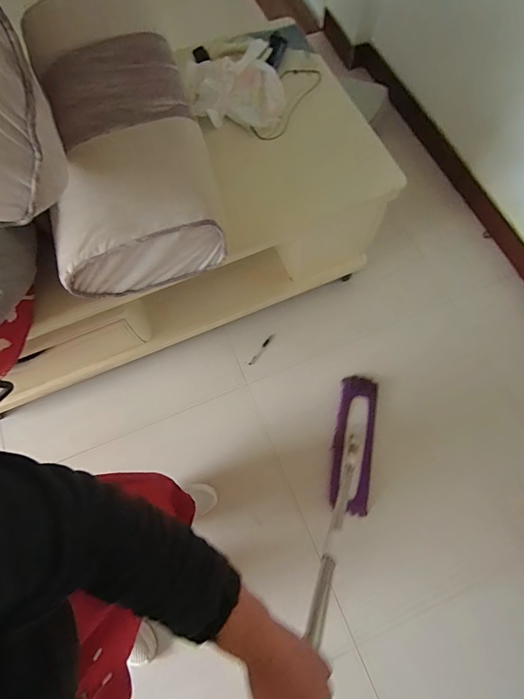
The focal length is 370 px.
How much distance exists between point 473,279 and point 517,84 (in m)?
1.115

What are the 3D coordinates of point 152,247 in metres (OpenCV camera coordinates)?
(-0.208, -0.193, 0.699)

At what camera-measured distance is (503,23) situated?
1682mm

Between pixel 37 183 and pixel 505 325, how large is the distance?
1590 millimetres

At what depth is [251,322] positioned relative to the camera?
1286 mm

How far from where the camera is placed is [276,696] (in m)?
0.348

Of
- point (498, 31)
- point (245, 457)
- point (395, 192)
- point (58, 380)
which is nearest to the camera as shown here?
point (395, 192)

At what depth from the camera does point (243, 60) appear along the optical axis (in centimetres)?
98.7

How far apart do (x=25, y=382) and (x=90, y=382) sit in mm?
183

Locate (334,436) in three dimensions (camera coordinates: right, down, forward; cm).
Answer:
(23.8, 28.8, 120.9)

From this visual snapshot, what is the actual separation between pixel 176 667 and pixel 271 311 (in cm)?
110.9

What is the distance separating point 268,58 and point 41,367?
1.062 meters

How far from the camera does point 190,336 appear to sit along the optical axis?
4.023 feet

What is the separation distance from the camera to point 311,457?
3.925 ft

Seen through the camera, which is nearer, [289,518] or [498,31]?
[289,518]

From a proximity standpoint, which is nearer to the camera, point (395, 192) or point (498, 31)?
point (395, 192)

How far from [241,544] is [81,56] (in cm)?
129.9

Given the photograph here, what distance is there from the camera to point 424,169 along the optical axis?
161.3cm

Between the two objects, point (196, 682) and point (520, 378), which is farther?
point (520, 378)

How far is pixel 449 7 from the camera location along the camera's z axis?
168.3cm

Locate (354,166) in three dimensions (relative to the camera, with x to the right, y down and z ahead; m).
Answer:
(0.250, -0.493, 0.990)

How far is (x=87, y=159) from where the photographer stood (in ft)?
2.344

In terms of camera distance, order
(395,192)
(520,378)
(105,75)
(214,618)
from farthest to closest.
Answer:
(520,378) → (395,192) → (105,75) → (214,618)
